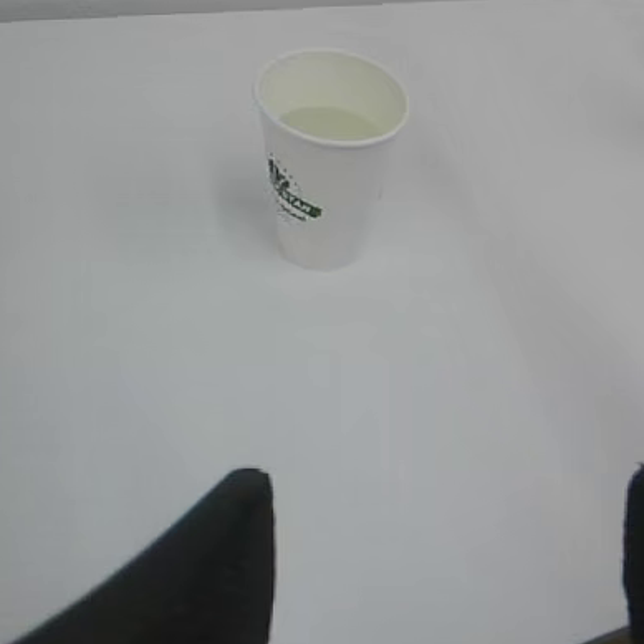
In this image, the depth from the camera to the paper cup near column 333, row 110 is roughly 501 millimeters.
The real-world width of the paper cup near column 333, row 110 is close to 72 millimeters.
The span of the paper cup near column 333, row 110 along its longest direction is 126 millimeters.
